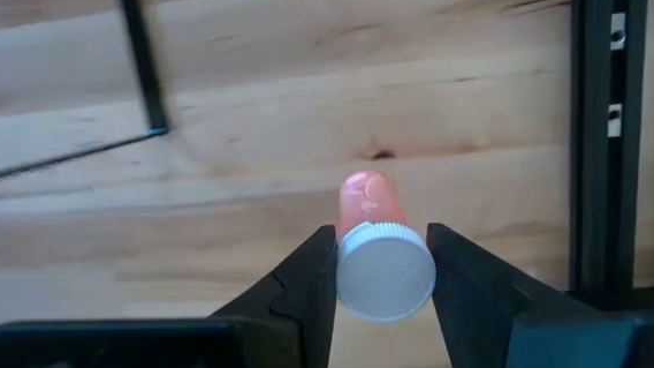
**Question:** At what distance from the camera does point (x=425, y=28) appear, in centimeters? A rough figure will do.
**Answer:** About 17 centimeters from the camera.

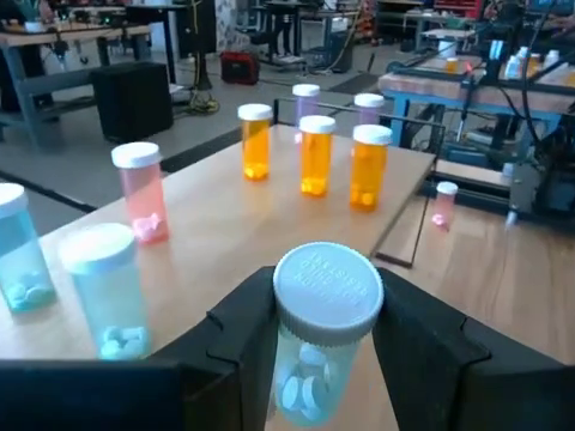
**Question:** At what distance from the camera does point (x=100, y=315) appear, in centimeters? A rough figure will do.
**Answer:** About 16 centimeters from the camera.

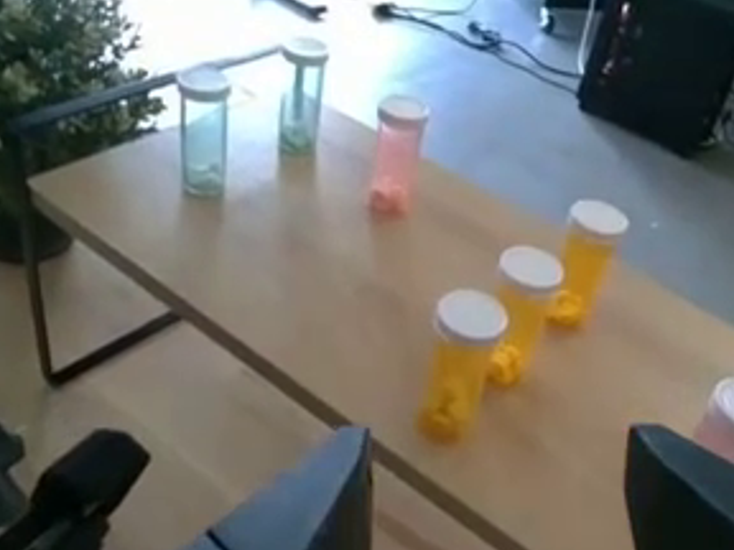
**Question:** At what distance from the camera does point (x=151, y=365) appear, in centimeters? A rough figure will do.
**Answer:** About 55 centimeters from the camera.

